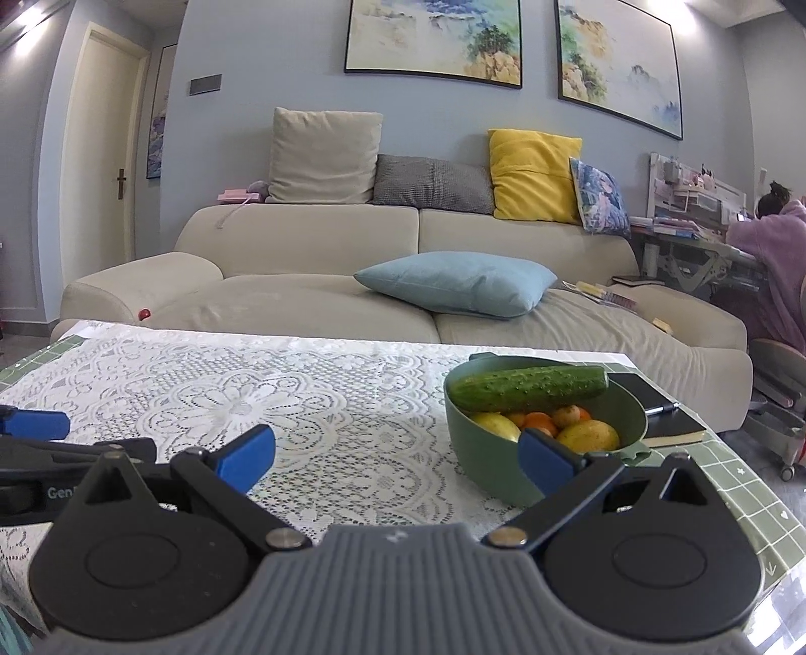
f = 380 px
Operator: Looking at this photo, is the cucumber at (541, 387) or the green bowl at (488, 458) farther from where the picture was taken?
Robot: the cucumber
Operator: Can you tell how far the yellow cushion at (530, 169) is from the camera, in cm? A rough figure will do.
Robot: 137 cm
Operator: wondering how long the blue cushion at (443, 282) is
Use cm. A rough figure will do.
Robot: 48 cm
